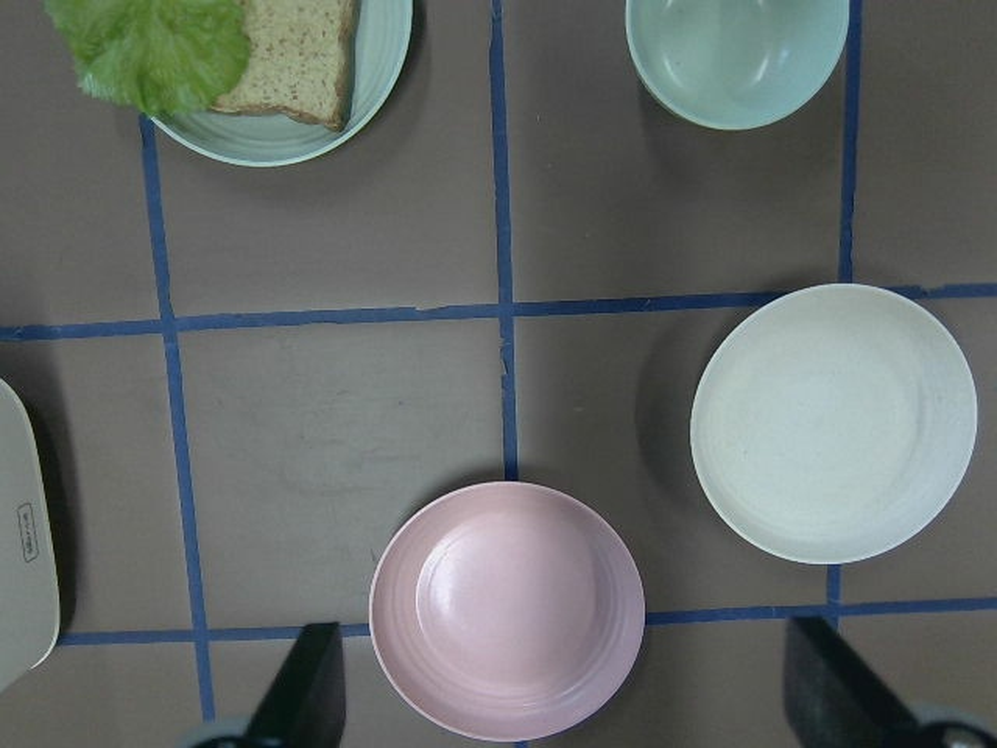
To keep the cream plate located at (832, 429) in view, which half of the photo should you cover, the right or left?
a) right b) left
b)

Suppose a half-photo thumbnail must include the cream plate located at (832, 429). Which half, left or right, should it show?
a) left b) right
b)

